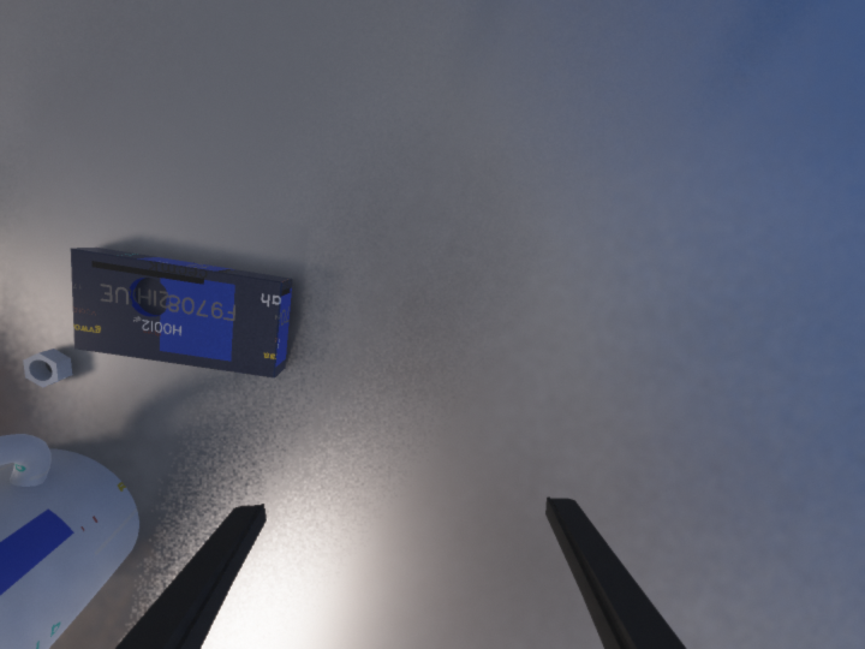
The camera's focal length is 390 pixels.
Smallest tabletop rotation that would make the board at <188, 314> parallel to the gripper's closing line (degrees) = 9
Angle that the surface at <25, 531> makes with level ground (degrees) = 88
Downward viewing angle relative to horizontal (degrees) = 77
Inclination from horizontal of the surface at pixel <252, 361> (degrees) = 0
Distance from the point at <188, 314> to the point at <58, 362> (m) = 0.06
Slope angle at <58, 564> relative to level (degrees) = 88
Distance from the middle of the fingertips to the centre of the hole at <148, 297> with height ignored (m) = 0.11
